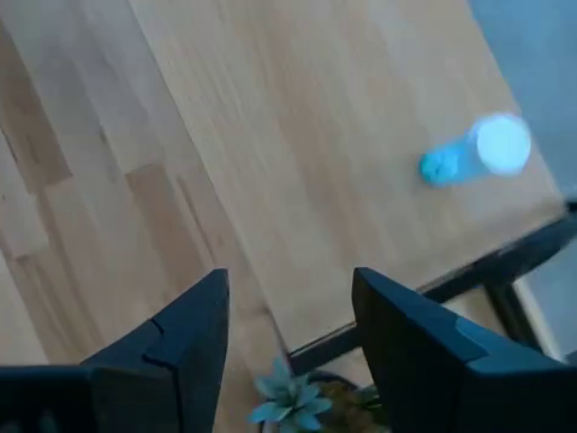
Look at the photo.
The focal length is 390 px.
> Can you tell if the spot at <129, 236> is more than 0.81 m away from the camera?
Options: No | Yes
No
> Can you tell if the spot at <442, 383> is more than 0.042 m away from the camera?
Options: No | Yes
Yes
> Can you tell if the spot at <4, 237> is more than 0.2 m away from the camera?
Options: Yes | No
Yes
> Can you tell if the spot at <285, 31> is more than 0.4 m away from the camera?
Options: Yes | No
No
